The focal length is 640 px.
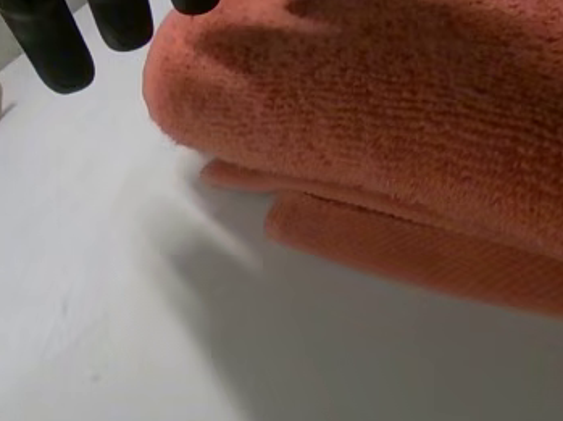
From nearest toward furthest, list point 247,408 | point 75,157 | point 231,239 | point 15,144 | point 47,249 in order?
point 247,408
point 231,239
point 47,249
point 75,157
point 15,144

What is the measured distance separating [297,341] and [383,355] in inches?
0.94

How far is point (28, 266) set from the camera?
0.261 m

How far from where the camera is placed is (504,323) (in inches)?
5.29

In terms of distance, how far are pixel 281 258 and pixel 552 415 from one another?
0.287ft

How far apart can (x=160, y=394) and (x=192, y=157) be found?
111 mm

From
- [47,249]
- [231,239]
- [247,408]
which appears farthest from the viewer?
[47,249]

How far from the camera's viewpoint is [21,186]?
336mm

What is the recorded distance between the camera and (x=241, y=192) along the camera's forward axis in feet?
0.710

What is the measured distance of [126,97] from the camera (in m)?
0.347

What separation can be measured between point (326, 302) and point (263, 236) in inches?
1.57

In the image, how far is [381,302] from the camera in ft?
0.504

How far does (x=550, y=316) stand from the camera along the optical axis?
130 mm

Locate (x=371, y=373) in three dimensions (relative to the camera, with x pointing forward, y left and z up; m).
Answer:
(0.140, -0.020, -0.037)

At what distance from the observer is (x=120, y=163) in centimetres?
28.8

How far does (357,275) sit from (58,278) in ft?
0.418

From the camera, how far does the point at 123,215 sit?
24.9 centimetres

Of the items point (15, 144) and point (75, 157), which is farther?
point (15, 144)

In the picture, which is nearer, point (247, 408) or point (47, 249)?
point (247, 408)

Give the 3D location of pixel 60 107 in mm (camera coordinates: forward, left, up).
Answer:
(405, 137, 64)

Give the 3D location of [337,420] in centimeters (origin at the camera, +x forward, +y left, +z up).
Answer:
(13.6, -1.2, -4.6)

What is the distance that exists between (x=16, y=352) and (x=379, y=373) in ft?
0.448
